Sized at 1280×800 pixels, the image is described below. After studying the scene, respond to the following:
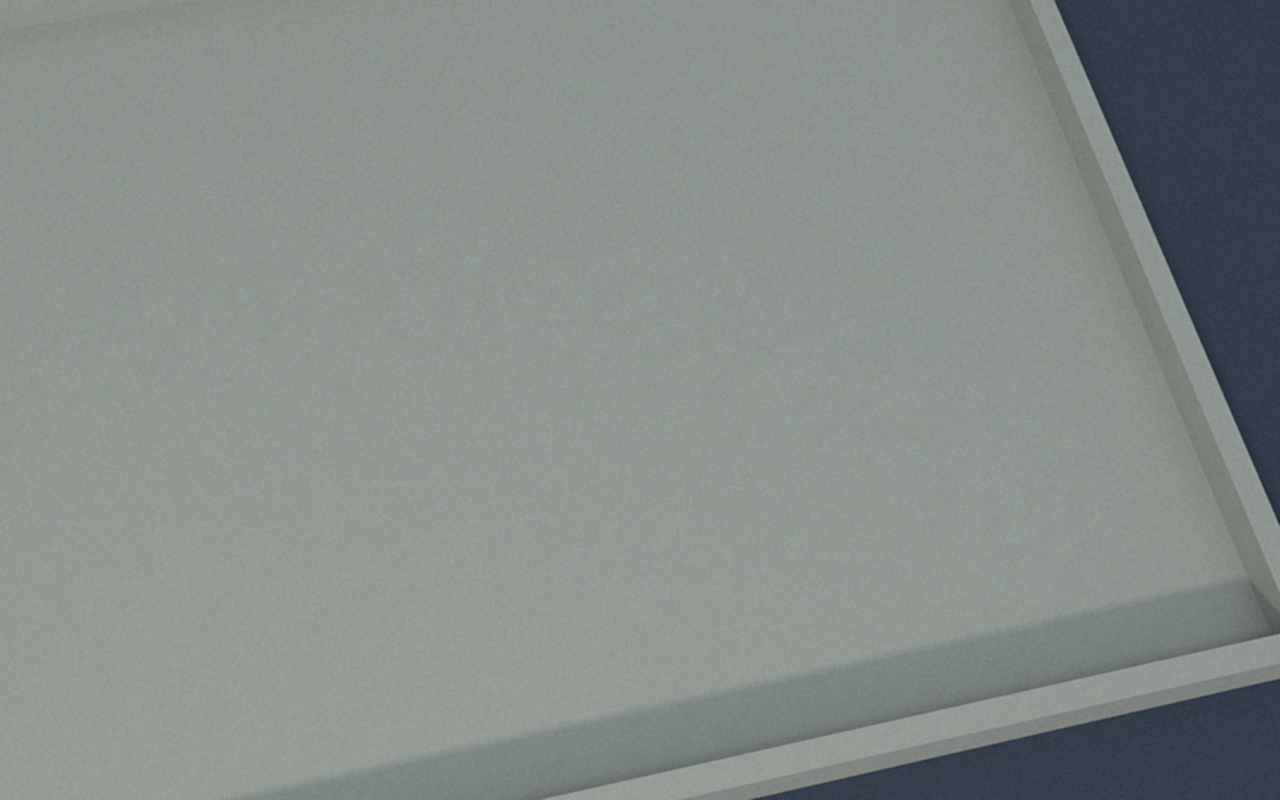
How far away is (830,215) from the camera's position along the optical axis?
0.334 meters

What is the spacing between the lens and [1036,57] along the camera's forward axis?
35.2 centimetres

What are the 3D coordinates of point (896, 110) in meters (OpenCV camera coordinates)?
(0.052, -0.058, 0.346)

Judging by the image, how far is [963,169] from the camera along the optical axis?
0.341 m

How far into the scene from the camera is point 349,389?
313 mm

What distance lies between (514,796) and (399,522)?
53 millimetres

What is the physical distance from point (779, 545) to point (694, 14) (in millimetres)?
118

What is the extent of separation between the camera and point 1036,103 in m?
0.349

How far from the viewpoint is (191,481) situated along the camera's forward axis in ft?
0.996

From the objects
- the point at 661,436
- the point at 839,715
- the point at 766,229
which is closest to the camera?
the point at 839,715

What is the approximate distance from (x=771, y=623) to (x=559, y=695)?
1.52 inches

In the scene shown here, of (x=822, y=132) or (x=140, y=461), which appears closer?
(x=140, y=461)

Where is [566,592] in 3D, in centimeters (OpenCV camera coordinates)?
(-1.3, 3.3, 29.7)

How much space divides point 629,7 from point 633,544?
119mm

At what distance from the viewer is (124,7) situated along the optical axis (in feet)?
1.140

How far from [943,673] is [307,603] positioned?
0.109m

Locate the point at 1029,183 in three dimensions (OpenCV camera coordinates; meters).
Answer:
(0.077, -0.043, 0.340)

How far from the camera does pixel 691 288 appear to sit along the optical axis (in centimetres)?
32.6

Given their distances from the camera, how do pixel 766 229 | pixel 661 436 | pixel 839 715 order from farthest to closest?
pixel 766 229 > pixel 661 436 > pixel 839 715

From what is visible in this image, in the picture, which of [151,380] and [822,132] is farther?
[822,132]

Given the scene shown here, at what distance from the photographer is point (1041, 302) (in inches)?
12.90

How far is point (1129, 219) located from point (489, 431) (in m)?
0.128
